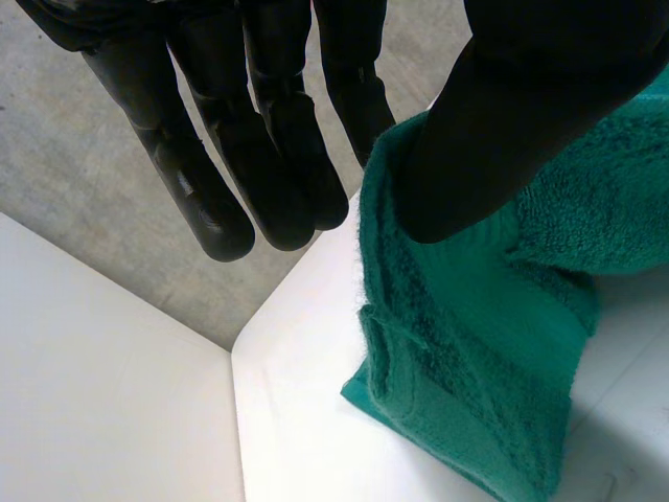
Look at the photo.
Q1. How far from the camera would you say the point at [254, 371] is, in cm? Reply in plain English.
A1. Depth: 58.8 cm.

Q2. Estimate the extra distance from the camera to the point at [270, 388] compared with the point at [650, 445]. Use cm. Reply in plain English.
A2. Roughly 33.6 cm.

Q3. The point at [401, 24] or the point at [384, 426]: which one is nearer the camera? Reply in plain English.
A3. Pretty sure it's the point at [384, 426].

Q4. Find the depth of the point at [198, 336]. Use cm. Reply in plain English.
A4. It's about 68.6 cm away.

